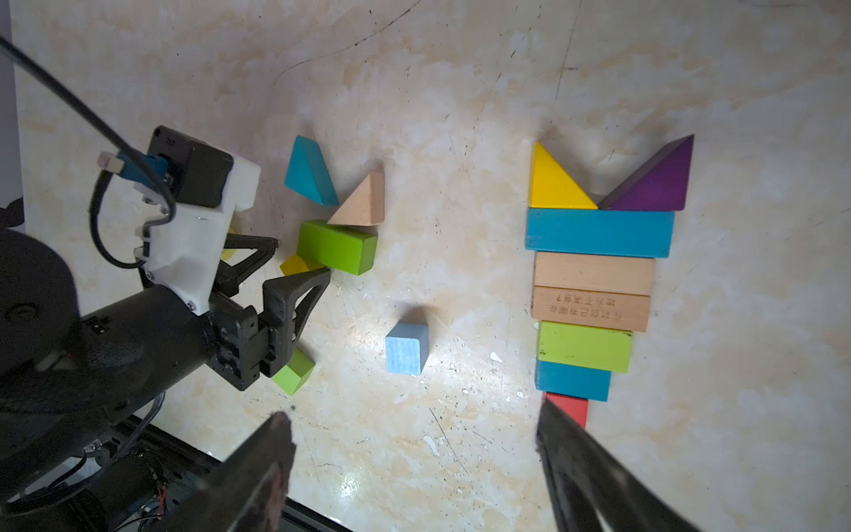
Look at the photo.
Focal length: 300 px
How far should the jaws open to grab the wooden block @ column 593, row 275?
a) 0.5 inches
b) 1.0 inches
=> b
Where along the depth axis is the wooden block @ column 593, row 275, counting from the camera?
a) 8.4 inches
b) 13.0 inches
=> a
